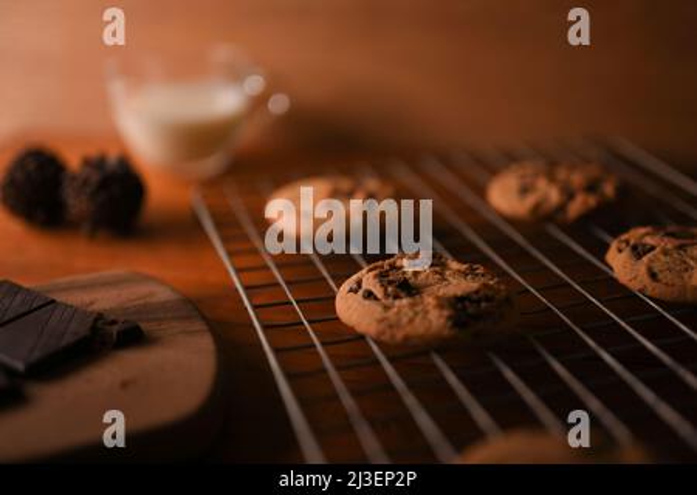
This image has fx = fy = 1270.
I'm trying to tell which is farther from the camera, the dark chocolate piece seen at (115, 333) or the cocoa dusted truffle seen at (104, 194). Reply in plain English.
=> The cocoa dusted truffle, it's more distant.
the depth at the clear glass cup seen at (188, 107)? Reply in plain English.
=> 68.3cm, roughly.
The freshly baked cookie seen at (549, 450) is how far from the camera? Reply in plain English.
=> 40.7cm or so.
Tell me the distance from the camera to point (659, 56). Reply in plain English.
=> Roughly 74.3cm from the viewpoint.
Depth of point (231, 234) minus depth of point (479, 293)? Reply in plain English.
=> 11.3cm farther.
I need to know if point (473, 381) is closer than 100cm to the camera.
=> yes
